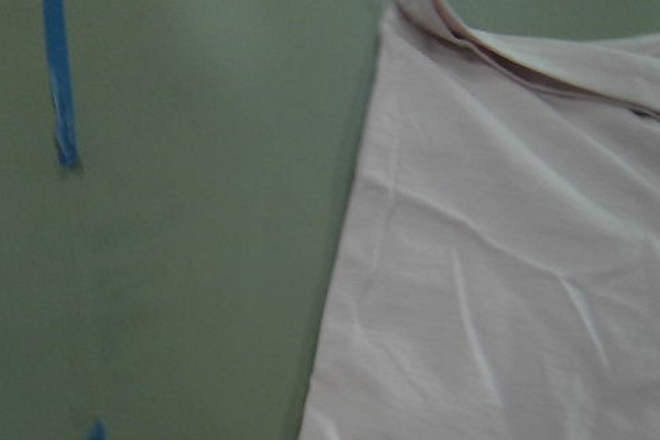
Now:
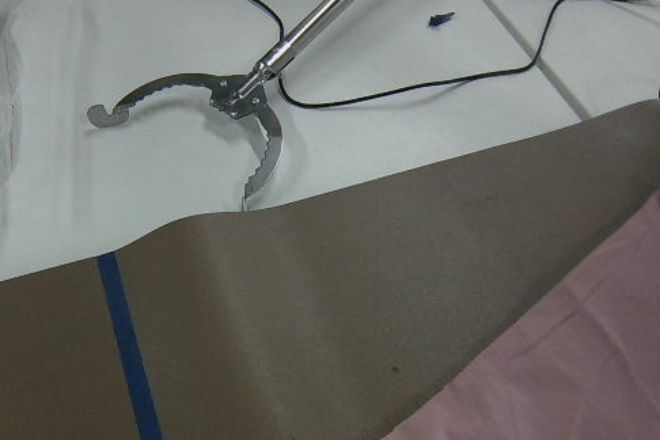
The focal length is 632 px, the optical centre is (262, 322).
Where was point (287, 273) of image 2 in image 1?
out of view
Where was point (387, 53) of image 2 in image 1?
out of view
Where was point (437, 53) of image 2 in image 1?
out of view
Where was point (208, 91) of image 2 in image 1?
out of view
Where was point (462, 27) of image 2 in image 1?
out of view
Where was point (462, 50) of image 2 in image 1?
out of view
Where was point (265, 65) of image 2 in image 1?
out of view
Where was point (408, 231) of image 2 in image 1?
out of view
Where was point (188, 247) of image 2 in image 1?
out of view
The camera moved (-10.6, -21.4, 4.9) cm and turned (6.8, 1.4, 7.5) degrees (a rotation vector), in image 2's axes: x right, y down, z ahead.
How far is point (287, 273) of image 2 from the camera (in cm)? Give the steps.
In image 1: out of view, so can't triangulate
Depth by eye ≈ 33.7 cm
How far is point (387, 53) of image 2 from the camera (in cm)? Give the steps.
In image 1: out of view, so can't triangulate
Depth by eye ≈ 58.8 cm
